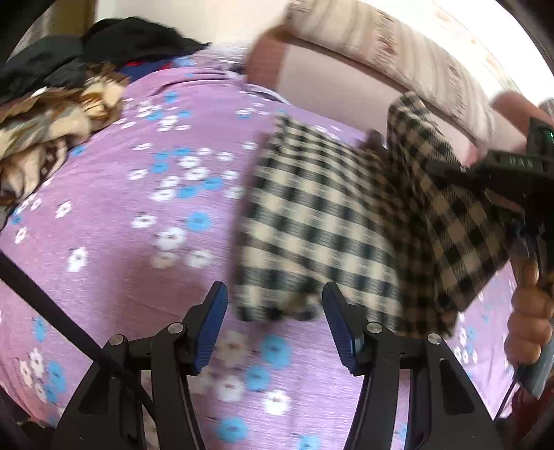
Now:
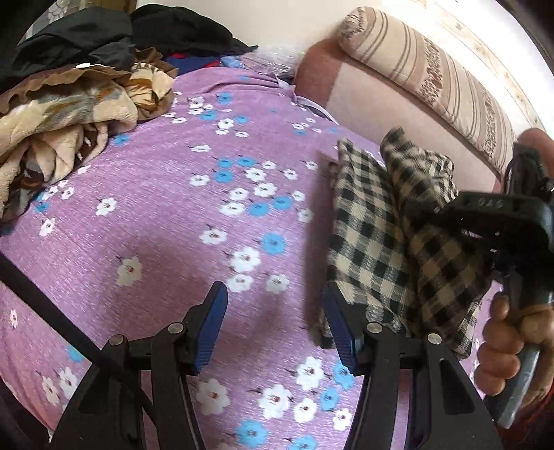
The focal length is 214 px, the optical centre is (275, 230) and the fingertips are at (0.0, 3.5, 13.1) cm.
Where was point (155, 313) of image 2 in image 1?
[94, 291]
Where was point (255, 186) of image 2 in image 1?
[187, 172]
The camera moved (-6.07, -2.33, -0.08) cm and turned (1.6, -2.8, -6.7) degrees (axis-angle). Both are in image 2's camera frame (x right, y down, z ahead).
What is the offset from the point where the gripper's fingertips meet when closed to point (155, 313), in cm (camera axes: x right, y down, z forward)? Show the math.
Match in image 1: (94, 291)
Lens distortion: too large to triangulate
Estimated depth ≈ 13.0 cm
Right of the camera ≈ -8.8 cm
Down from the camera ≈ 6.0 cm
Offset = (right, down, depth) - fingertips = (-8.8, 6.0, 13.0) - (0.0, 3.5, 13.1) = (-8.8, 2.5, -0.1) cm
Between the fingers? no
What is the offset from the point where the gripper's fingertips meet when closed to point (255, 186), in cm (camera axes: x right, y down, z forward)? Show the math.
Match in image 1: (187, 172)
Lens distortion: too large to triangulate
Estimated depth ≈ 23.7 cm
Right of the camera ≈ -2.3 cm
Down from the camera ≈ -5.0 cm
Offset = (right, down, depth) - fingertips = (-2.3, -5.0, 23.7) - (0.0, 3.5, 13.1) = (-2.3, -8.5, 10.6) cm
Between the fingers? no
